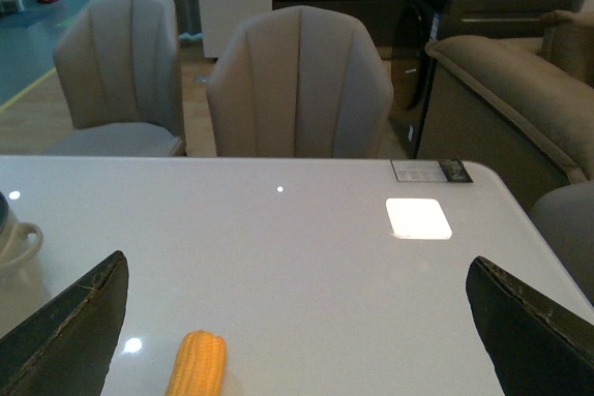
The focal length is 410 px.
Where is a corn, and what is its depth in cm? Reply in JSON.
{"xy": [195, 384], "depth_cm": 37.6}
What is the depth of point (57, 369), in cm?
7.1
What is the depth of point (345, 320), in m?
0.504
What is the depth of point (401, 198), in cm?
71.9
